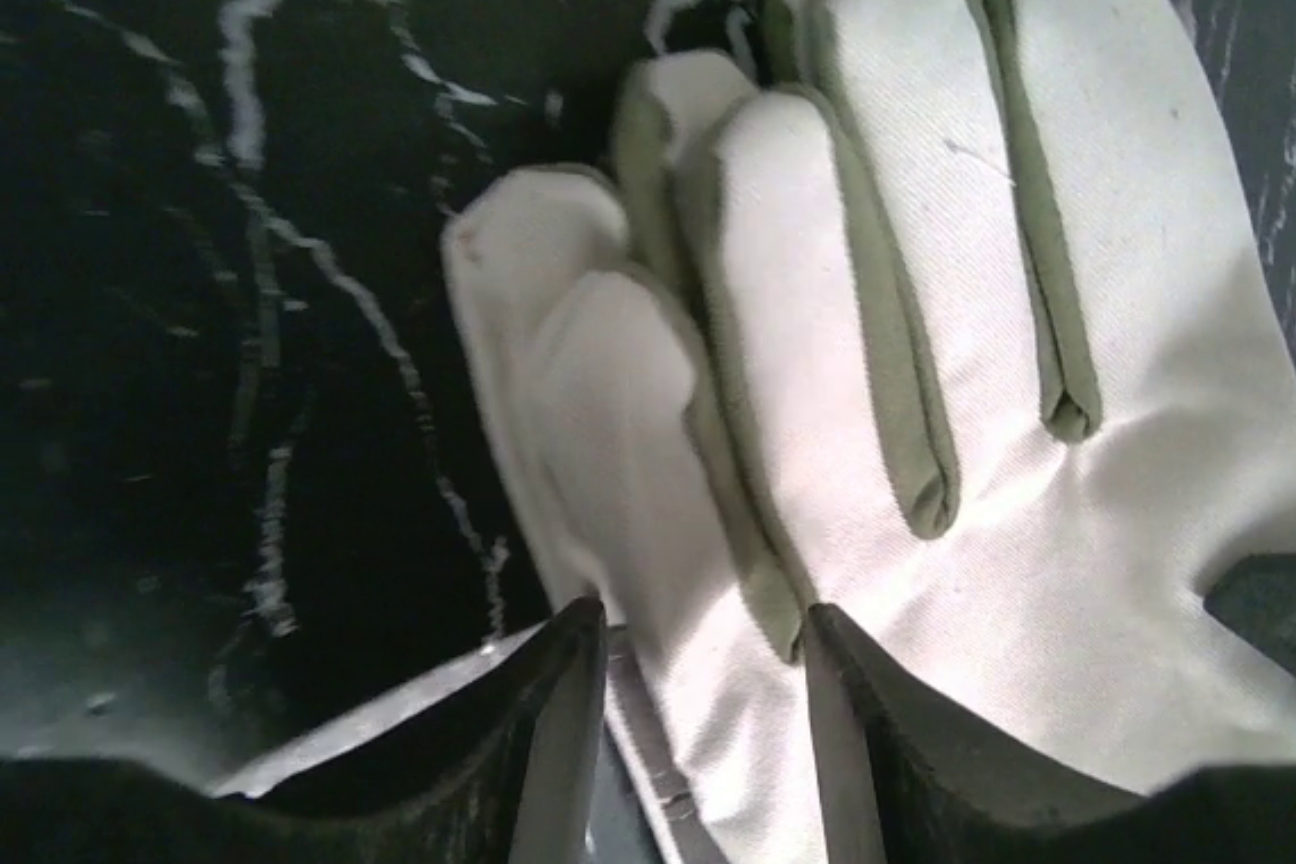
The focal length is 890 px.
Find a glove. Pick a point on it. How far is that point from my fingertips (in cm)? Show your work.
Where the fingertips would meet: pixel (704, 620), depth ≈ 14.9 cm
Glove: pixel (911, 343), depth ≈ 14.2 cm
Forward = object depth - fingertip depth = 14.2 - 14.9 = -0.7 cm
Right of the fingertips ≈ 3.3 cm
Down from the fingertips ≈ -4.5 cm
Straight-line distance = sqrt(forward^2 + right^2 + down^2) = sqrt((-0.7)^2 + 3.3^2 + (-4.5)^2) = 5.6 cm
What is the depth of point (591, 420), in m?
0.125
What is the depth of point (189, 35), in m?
0.098
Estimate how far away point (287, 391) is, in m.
0.116
